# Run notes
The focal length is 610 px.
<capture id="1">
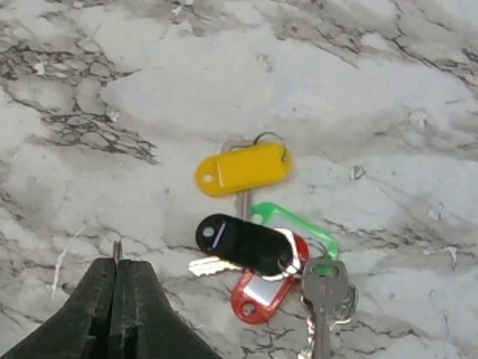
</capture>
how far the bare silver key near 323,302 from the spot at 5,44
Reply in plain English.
Taking depth into account, the bare silver key near 323,302 and the spot at 5,44 are 23.0cm apart.
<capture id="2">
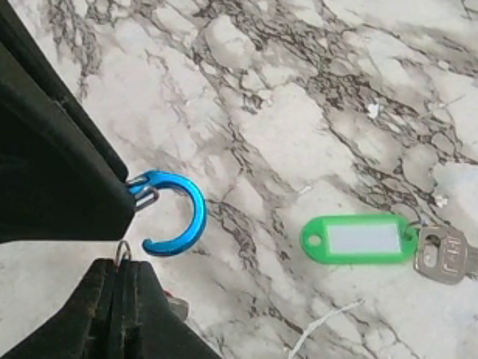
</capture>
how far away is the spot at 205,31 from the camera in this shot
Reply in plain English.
The camera is separated from the spot at 205,31 by 33.7cm.
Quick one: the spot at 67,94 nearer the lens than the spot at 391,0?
yes
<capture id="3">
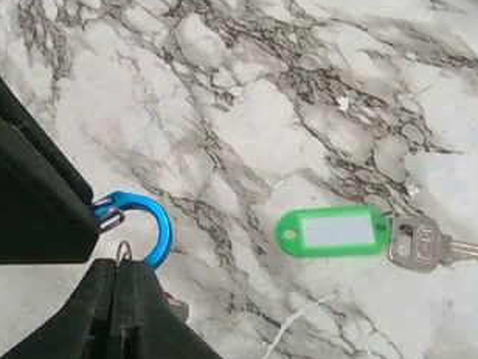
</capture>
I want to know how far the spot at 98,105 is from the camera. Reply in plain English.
Looking through the camera, the spot at 98,105 is about 30.9cm away.
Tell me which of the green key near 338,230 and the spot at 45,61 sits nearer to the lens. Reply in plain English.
Of the green key near 338,230 and the spot at 45,61, nearest the camera position is the green key near 338,230.
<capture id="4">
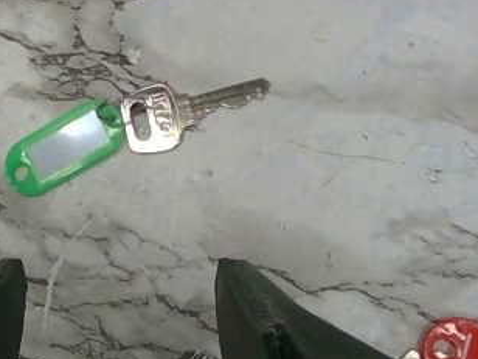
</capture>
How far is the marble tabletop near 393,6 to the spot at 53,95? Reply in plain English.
The real-world distance between the marble tabletop near 393,6 and the spot at 53,95 is approximately 12.5cm.
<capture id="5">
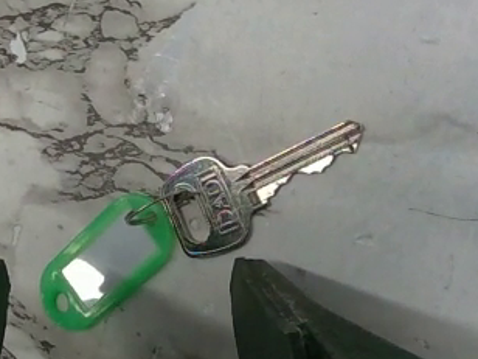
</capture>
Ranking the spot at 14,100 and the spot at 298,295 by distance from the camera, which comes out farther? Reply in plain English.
Of the spot at 14,100 and the spot at 298,295, the more distant from the viewpoint is the spot at 14,100.
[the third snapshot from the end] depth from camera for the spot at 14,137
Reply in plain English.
The range from the camera to the spot at 14,137 is 12.3cm.
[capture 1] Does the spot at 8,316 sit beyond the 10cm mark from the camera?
yes
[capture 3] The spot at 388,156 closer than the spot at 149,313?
no
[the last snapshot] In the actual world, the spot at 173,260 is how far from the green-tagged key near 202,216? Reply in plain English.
The distance from the spot at 173,260 to the green-tagged key near 202,216 is 1.4cm.
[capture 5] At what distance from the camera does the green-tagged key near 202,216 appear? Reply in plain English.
Measured from the camera, the green-tagged key near 202,216 is 16.0cm away.
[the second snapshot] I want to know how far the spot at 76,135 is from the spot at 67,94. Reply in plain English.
The segment joining the spot at 76,135 and the spot at 67,94 has a length of 1.2cm.
